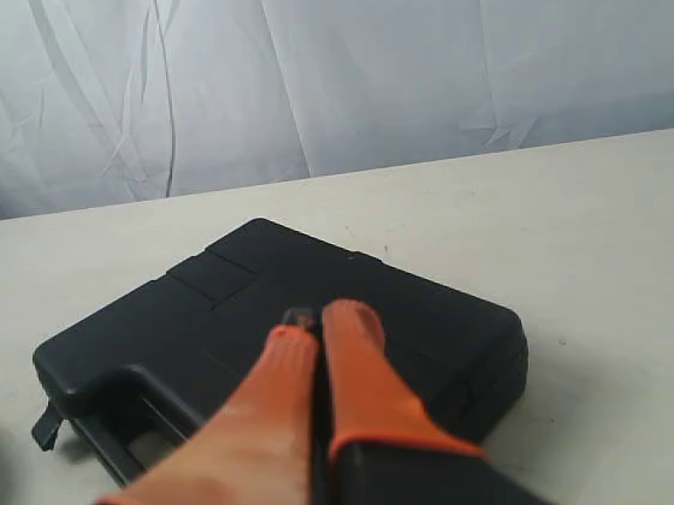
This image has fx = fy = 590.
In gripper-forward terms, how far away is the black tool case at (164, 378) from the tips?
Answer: 0.186 meters.
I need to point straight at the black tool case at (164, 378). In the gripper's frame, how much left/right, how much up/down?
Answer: Left by 0.090 meters and down by 0.150 meters.
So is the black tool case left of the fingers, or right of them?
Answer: Left.
